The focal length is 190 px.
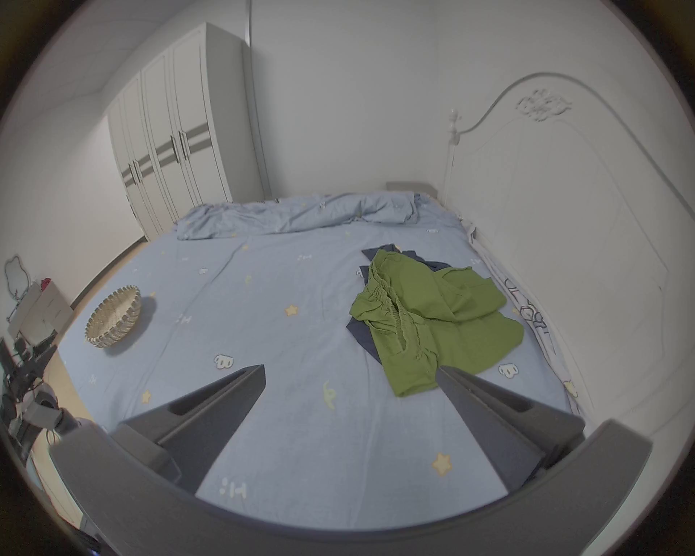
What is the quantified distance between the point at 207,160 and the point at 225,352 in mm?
1460

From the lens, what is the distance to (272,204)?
1.03m

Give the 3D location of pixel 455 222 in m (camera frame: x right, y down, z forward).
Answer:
(0.523, -0.266, 0.807)

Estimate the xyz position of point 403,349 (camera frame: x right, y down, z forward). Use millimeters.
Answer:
(101, 128, 317)

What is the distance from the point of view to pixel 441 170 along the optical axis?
1041 mm

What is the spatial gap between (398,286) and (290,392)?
1.059ft

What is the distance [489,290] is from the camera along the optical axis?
425mm

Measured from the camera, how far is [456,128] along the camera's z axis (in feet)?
2.49

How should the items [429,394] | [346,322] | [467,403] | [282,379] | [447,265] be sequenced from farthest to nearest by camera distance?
[447,265], [346,322], [282,379], [429,394], [467,403]

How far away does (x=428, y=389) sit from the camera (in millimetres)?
292

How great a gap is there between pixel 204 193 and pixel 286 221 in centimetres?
107.0

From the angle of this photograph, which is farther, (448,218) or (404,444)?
(448,218)

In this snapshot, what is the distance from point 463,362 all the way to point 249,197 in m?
1.81

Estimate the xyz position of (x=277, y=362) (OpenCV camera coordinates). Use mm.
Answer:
(-141, 171, 346)

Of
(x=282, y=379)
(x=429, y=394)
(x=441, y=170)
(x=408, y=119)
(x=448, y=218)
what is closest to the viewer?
(x=429, y=394)

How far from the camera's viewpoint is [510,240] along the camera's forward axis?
49.8cm

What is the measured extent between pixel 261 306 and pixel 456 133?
1225mm

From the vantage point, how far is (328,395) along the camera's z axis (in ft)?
0.97

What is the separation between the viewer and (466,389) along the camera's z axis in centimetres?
6.4

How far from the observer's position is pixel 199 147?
98.2cm

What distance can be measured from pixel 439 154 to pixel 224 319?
1.51m

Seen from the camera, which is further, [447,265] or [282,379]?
[447,265]

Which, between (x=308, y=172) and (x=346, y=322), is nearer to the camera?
(x=346, y=322)
